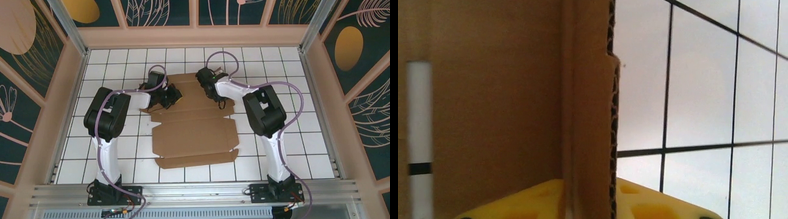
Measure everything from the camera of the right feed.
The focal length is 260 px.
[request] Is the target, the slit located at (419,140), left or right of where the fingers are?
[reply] left
